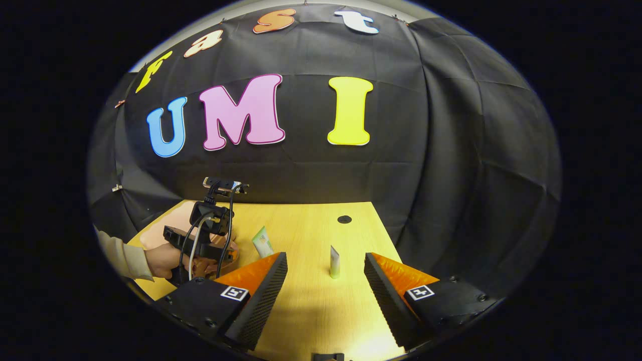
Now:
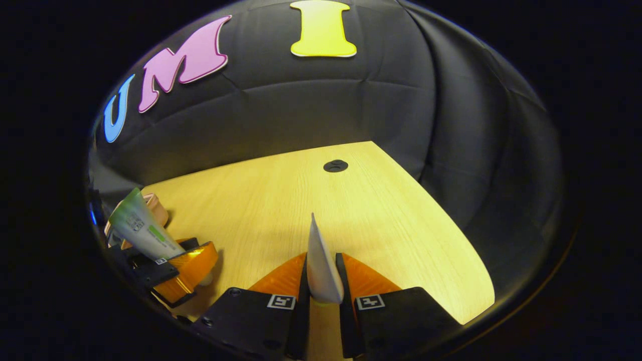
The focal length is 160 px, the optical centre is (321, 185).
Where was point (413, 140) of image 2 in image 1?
[400, 200]
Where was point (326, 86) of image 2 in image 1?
[346, 166]
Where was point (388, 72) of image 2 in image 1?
[389, 154]
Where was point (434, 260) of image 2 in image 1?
hidden
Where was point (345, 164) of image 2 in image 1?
[350, 219]
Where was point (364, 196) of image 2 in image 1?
[356, 238]
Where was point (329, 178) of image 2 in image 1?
[340, 227]
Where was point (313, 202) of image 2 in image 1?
[330, 238]
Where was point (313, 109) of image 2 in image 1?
[336, 180]
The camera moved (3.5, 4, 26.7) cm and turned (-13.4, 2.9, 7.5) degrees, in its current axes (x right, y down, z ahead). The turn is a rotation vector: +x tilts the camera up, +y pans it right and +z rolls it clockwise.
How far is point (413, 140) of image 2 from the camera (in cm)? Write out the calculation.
Same point in image 1: (400, 200)
Lens distortion: too large to triangulate
Depth by eye ~ 46.6 cm
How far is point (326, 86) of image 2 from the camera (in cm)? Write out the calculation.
Same point in image 1: (346, 166)
Lens distortion: too large to triangulate
Depth by eye ~ 33.2 cm
